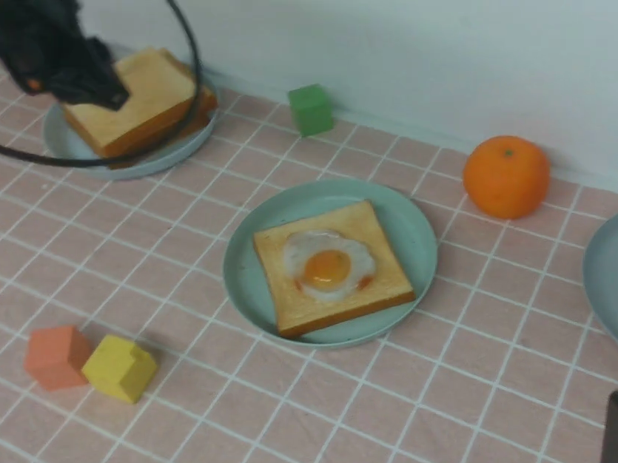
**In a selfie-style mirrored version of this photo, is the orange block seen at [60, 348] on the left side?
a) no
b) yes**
a

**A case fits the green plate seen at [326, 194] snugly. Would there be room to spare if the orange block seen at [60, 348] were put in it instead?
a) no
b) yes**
b

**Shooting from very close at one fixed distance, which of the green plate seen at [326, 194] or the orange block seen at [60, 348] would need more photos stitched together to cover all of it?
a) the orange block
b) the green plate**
b

